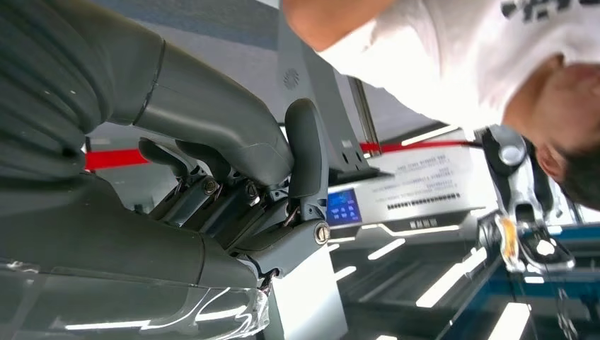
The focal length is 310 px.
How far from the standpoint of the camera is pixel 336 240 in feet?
31.433

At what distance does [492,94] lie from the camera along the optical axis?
0.577 metres

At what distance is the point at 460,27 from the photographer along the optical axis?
52.6 centimetres

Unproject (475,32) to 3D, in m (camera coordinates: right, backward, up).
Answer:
(0.309, -0.528, 0.247)

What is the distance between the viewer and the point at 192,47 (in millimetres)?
1839

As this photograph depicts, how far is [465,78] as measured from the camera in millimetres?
563

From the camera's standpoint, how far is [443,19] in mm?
529

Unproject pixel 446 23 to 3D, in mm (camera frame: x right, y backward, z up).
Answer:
(258, -530, 265)

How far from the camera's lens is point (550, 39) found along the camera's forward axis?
54.0 cm

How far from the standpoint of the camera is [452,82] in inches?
22.20

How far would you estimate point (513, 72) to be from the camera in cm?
56.0
